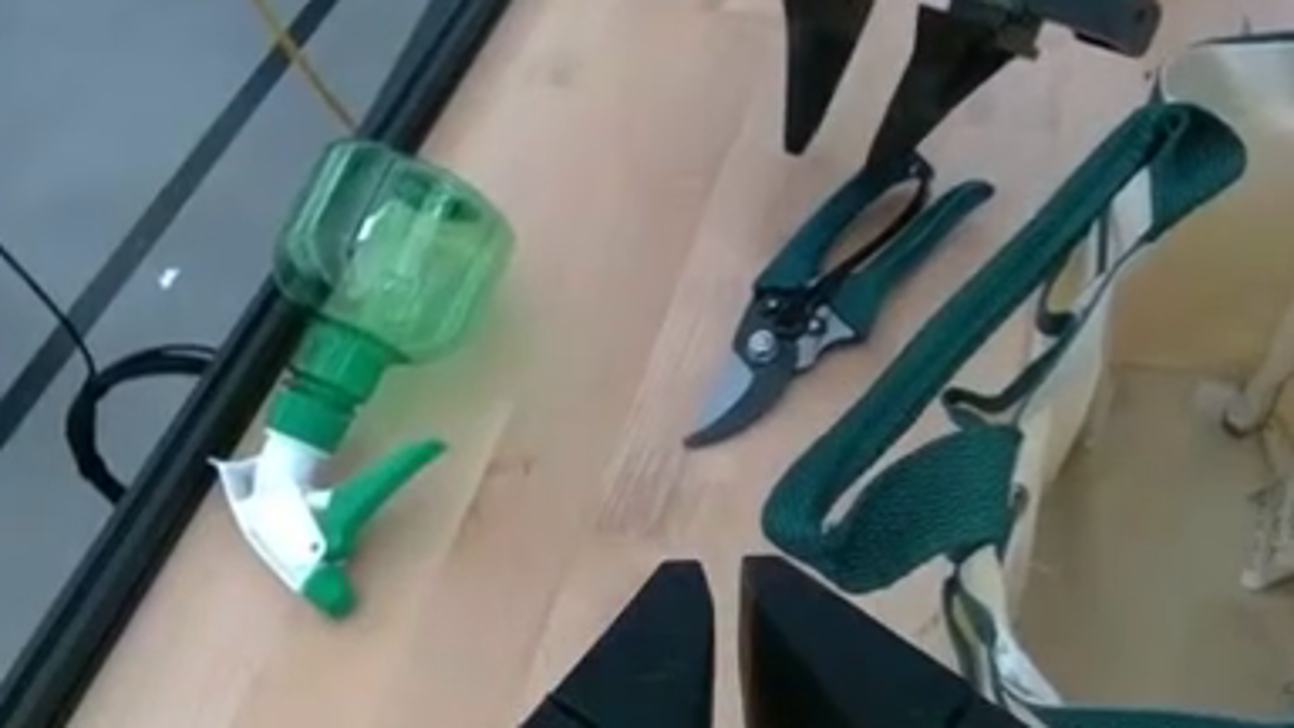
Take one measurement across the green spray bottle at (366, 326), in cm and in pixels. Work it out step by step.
Real size ≈ 16.4 cm
Edges: (282, 576), (423, 162)
Size in pixels = √((423 − 282)² + (576 − 162)²) = 437 px
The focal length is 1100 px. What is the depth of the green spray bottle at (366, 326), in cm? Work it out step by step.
Depth = focal length × real size / size in pixels = 1100 × 16.4 / 437 = 41.3 cm
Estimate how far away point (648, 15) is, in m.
0.583
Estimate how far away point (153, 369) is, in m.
1.319
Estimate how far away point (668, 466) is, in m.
0.410
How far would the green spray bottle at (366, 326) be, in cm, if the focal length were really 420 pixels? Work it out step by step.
Depth = focal length × real size / size in pixels = 420 × 16.4 / 437 = 15.8 cm
